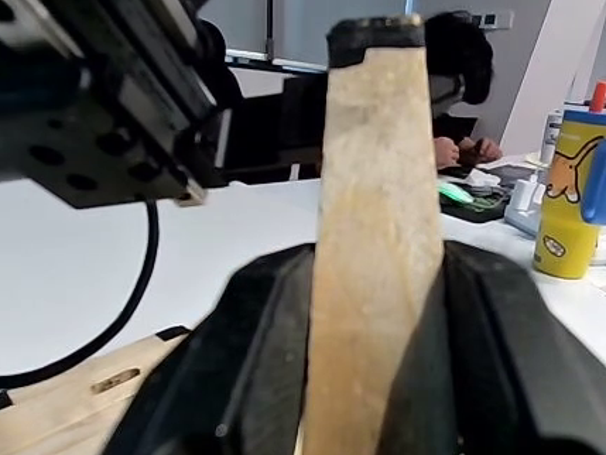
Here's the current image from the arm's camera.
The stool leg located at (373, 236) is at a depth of 87 millimetres.
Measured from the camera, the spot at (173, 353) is 64 millimetres away.
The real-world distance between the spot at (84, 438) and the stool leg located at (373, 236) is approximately 228 millimetres.
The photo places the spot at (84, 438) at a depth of 241 millimetres.
